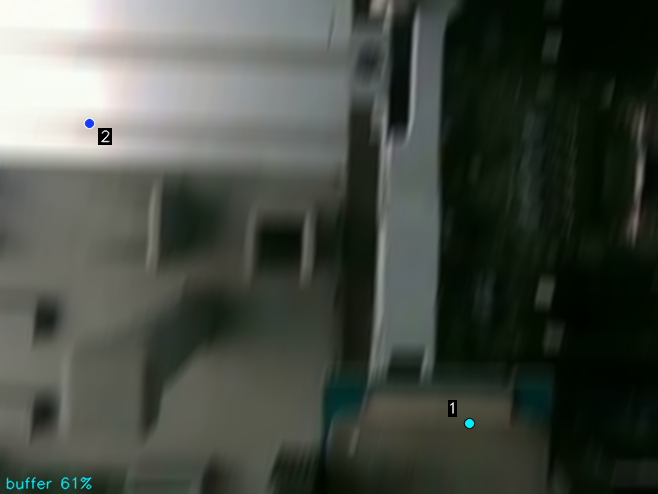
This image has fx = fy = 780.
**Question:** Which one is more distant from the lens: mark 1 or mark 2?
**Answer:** mark 2

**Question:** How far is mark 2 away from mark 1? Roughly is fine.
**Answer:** 304 mm

